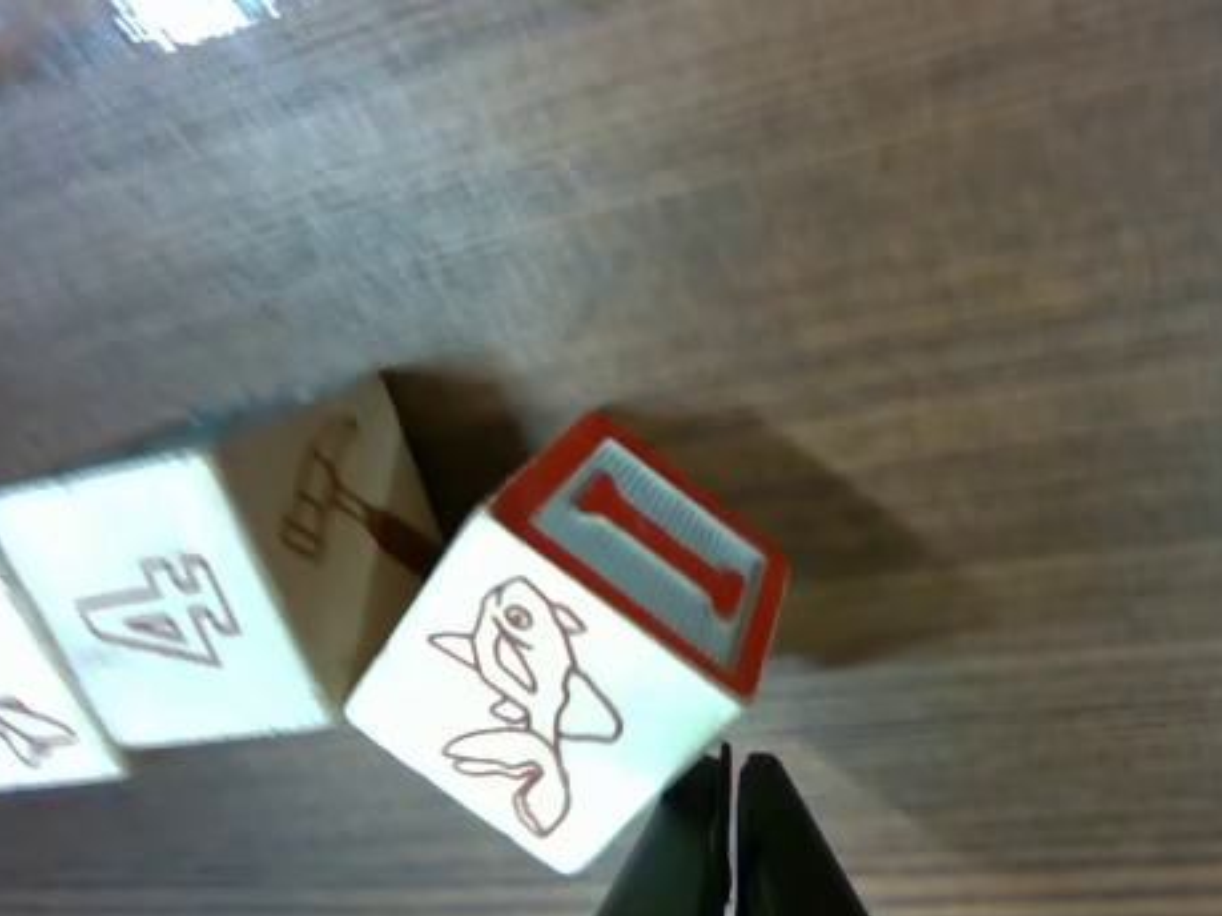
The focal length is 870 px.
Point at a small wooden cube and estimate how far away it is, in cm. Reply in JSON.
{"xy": [560, 680], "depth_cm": 7.9}
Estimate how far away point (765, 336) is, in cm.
9.2
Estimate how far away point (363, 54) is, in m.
0.09
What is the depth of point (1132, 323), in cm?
8.5
